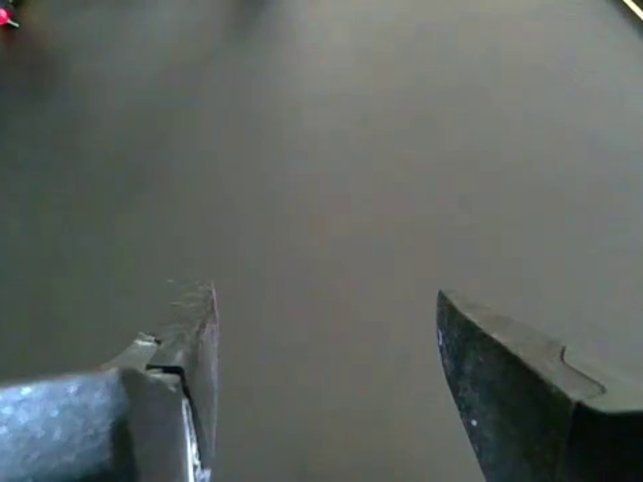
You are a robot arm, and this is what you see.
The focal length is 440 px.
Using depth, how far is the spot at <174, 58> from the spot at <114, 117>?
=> Close to 91 mm.
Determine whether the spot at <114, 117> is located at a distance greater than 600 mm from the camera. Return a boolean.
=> false
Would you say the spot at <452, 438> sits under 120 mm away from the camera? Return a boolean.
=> false
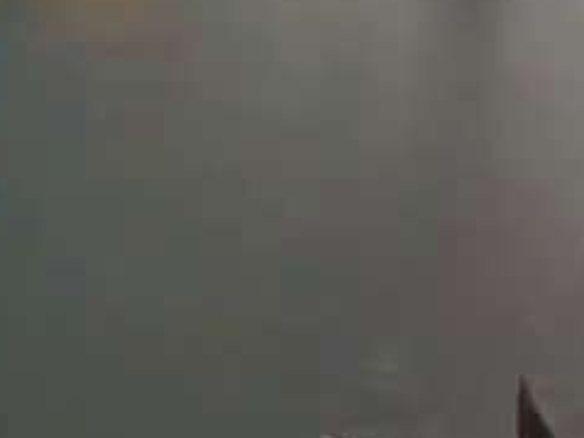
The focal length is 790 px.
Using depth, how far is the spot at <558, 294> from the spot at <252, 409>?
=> Close to 130 mm.
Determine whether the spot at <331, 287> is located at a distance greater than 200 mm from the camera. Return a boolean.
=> true
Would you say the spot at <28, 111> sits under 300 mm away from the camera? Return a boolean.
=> false
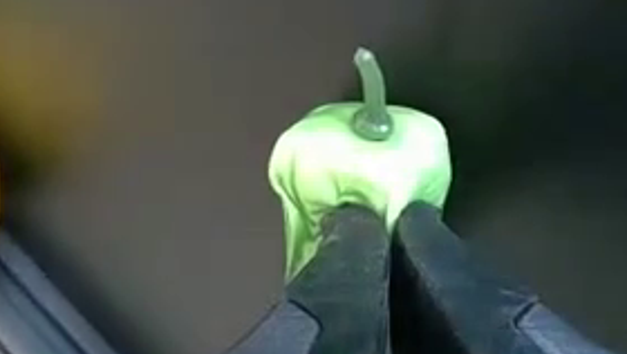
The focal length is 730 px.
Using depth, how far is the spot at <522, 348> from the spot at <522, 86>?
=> Close to 54 mm.
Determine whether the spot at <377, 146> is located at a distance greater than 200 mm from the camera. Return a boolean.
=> false
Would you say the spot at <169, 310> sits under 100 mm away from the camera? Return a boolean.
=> false
